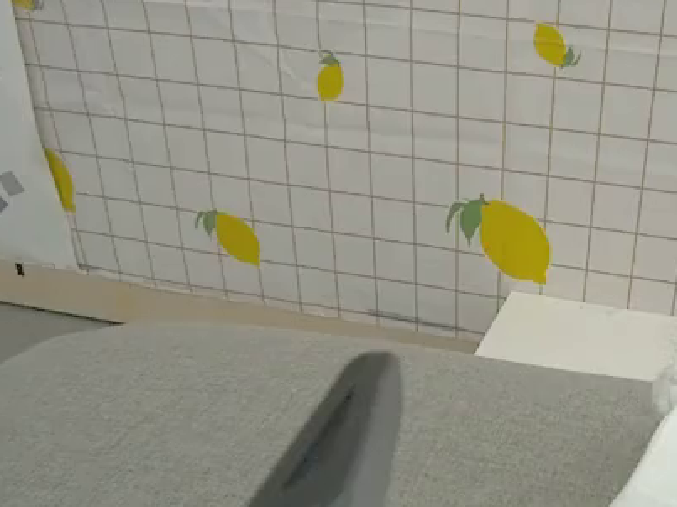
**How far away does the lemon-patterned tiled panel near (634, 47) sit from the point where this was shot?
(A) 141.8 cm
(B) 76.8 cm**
B

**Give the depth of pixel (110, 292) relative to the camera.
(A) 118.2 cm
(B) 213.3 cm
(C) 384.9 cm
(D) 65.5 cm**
A

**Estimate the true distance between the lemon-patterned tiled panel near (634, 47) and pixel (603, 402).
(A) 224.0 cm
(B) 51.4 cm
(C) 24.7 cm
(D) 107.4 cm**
B

